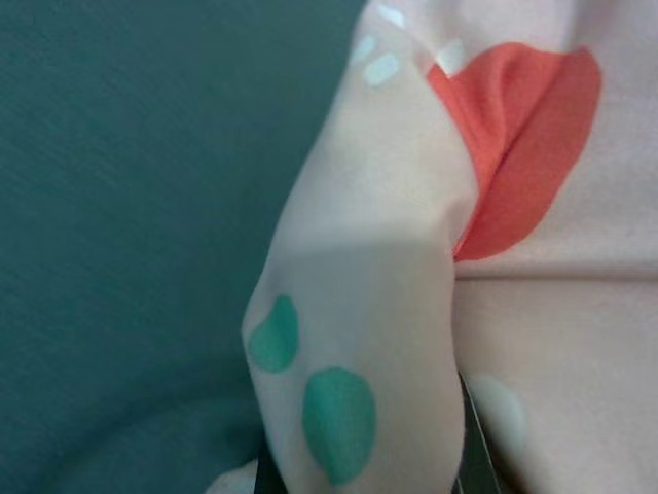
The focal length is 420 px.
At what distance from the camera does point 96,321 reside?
9.5cm

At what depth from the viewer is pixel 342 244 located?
63 millimetres

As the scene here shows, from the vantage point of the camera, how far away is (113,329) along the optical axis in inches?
3.77

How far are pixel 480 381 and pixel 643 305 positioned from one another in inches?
1.28

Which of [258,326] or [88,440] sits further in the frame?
[88,440]

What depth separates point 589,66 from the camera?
86mm

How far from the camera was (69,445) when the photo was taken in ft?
0.285

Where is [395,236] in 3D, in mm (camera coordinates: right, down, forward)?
(9, -1, 62)

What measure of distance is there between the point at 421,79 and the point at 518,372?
0.188 ft

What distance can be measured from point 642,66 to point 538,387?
66mm

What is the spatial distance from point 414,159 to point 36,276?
93 millimetres

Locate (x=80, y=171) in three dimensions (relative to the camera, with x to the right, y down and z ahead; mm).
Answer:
(-75, -22, 123)

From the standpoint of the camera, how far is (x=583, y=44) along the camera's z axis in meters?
0.089

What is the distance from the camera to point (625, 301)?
0.074 m

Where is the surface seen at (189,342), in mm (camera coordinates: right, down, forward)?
(-34, 23, 99)

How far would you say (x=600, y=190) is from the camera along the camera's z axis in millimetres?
77

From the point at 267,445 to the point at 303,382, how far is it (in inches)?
0.51

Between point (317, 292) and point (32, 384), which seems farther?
point (32, 384)

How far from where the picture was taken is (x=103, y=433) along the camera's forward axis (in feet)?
0.294
